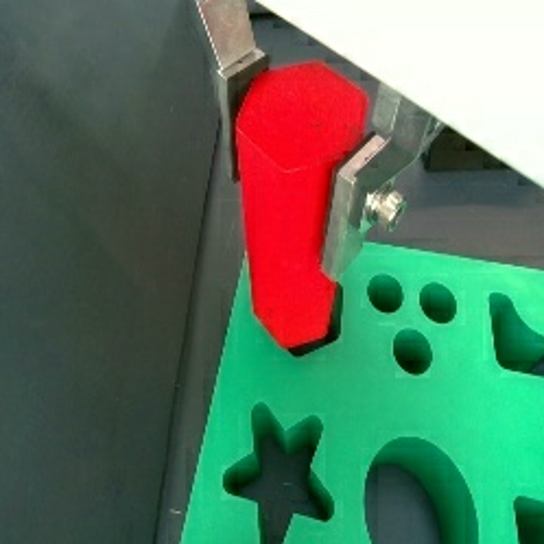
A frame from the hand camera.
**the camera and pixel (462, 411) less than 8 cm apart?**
no

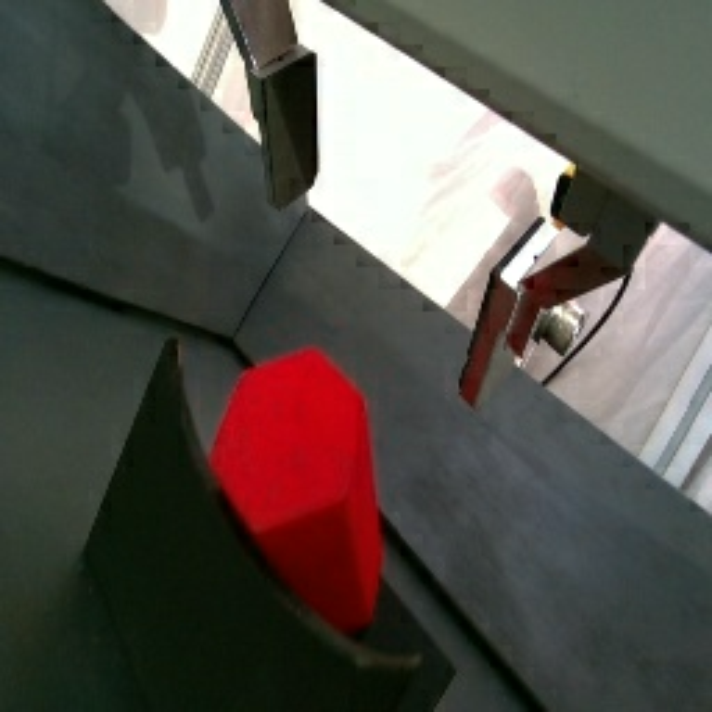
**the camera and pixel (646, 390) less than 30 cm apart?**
no

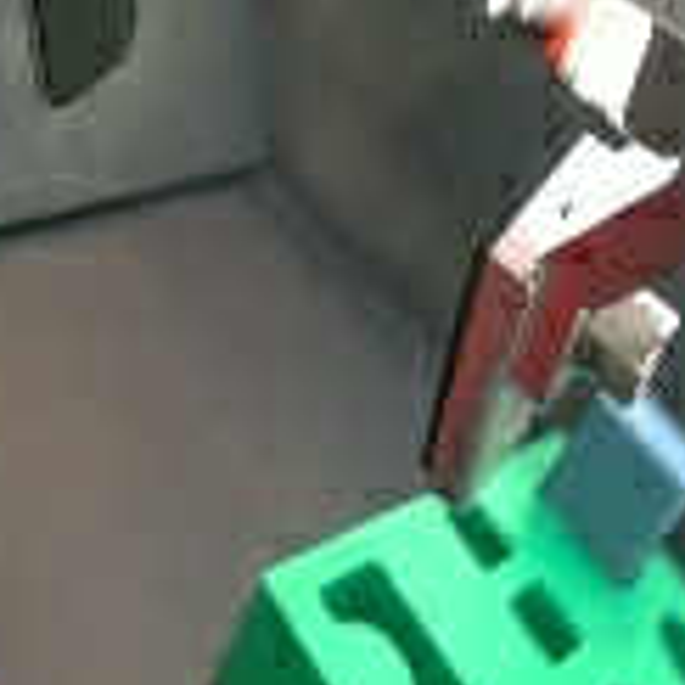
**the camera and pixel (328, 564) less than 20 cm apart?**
no

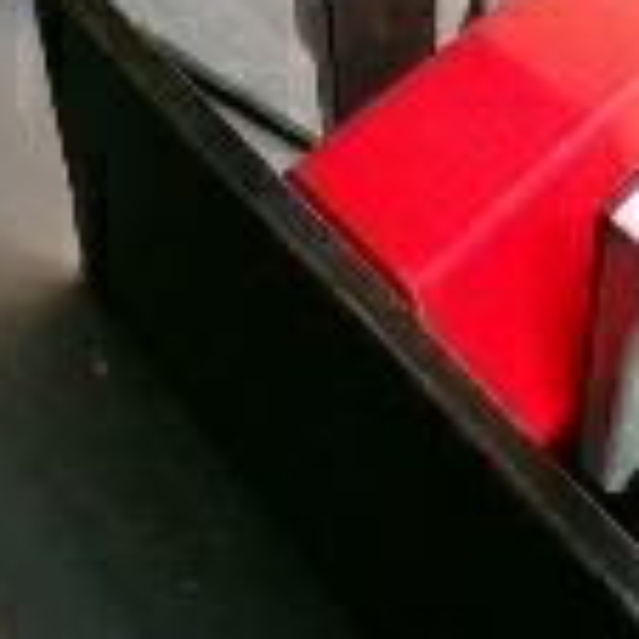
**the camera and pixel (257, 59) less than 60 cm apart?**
yes

